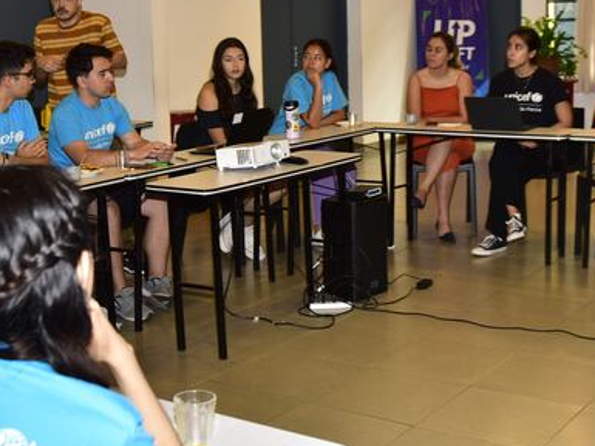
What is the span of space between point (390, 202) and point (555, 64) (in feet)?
15.5

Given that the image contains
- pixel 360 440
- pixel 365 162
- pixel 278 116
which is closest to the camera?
pixel 360 440

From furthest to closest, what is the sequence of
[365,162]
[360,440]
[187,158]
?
[365,162] > [187,158] > [360,440]

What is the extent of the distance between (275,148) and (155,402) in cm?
337

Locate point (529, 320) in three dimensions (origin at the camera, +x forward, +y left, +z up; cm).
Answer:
(490, -102, -43)

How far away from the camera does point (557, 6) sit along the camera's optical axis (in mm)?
11601

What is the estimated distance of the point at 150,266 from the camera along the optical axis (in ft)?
17.7

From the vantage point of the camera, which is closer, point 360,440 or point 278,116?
point 360,440

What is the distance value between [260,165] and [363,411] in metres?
1.42

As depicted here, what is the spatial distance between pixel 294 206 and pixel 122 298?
1215mm

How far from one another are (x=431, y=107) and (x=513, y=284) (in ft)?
5.33

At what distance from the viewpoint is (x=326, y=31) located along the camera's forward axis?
422 inches

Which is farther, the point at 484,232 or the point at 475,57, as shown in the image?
the point at 475,57

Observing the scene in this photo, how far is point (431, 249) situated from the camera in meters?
6.40

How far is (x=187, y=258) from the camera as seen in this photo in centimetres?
633

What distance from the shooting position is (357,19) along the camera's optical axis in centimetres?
1075

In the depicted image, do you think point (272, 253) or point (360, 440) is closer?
point (360, 440)

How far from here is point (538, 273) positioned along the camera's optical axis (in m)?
5.75

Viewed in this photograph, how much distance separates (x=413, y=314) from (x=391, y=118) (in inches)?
262

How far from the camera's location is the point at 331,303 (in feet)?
17.0

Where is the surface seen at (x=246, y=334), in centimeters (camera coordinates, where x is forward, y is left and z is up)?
(481, 22, -48)

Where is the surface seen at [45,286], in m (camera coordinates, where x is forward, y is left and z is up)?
(1.37, 0.31, -0.08)

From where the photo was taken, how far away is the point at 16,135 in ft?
15.9
